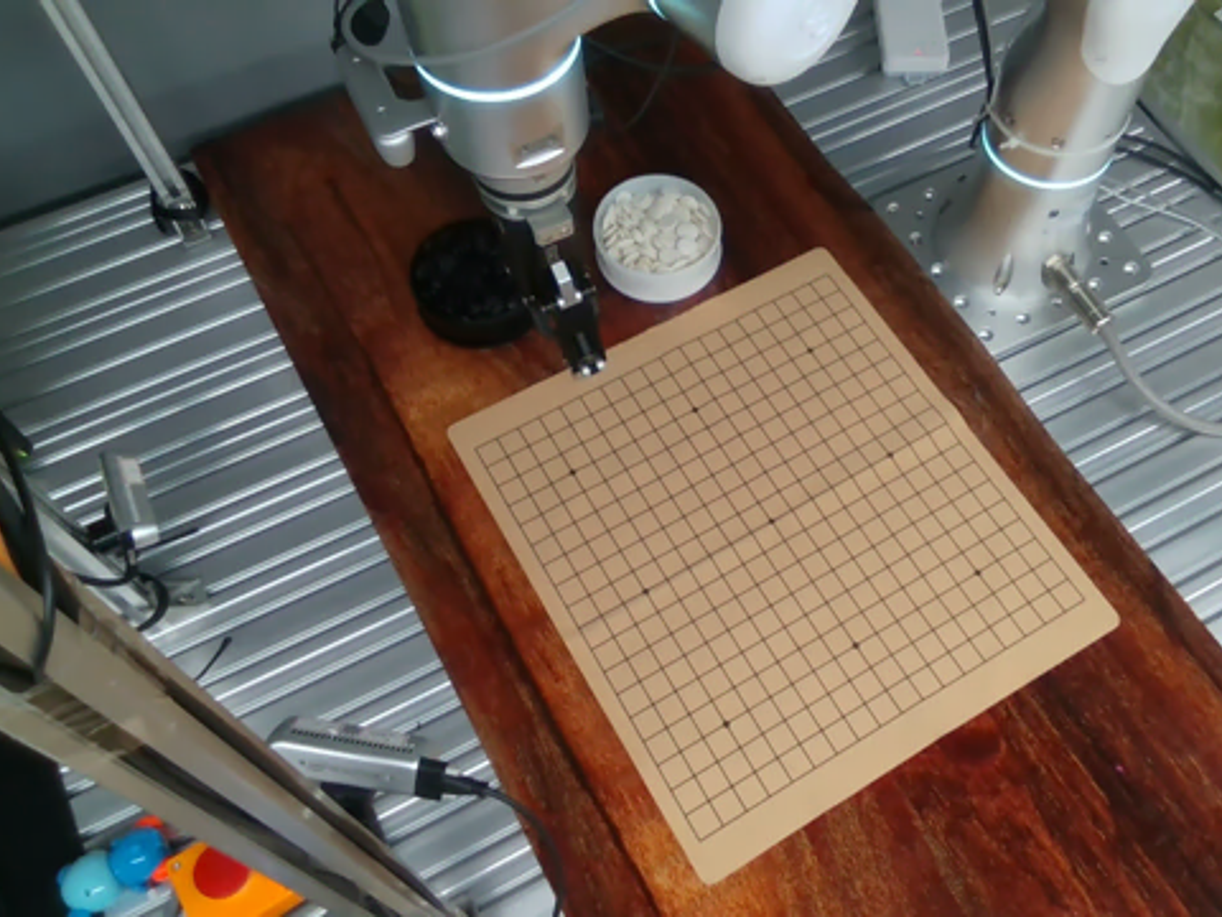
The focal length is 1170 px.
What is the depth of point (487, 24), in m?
0.63
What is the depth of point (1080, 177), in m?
1.07
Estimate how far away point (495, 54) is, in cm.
64.9
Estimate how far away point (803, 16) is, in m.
0.62
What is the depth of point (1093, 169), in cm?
106.7
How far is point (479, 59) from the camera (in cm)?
65.2
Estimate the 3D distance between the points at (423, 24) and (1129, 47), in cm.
56.4
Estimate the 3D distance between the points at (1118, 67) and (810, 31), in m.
0.42
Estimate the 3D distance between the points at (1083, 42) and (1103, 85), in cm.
5.3
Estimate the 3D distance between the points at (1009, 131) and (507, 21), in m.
0.56
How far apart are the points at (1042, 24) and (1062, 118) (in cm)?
8.3
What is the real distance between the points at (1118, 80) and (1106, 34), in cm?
7.0
